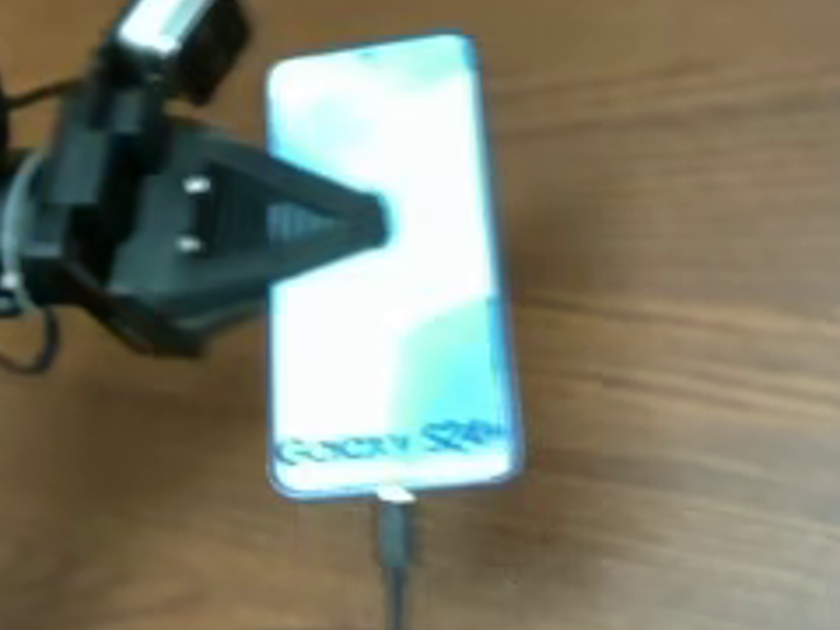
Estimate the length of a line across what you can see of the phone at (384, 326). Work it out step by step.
Real span ≈ 15.4 cm
Edges: (358, 45), (399, 488)
Span in the image = √((399 − 358)² + (488 − 45)²) = 445 px
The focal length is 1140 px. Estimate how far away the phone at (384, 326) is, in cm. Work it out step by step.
Distance from the camera = focal length × real span / span in the image = 1140 × 15.4 / 445 = 39.5 cm
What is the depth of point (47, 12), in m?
0.749
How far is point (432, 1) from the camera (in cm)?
61.9
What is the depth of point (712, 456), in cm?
46.4
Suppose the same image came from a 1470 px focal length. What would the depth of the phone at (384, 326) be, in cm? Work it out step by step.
Distance from the camera = focal length × real span / span in the image = 1470 × 15.4 / 445 = 50.9 cm
